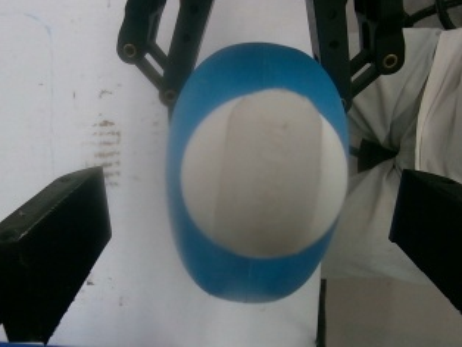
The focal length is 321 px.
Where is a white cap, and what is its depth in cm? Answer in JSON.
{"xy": [262, 171], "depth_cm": 6.2}
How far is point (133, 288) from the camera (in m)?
0.358
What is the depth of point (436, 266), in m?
0.080
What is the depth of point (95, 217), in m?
0.090
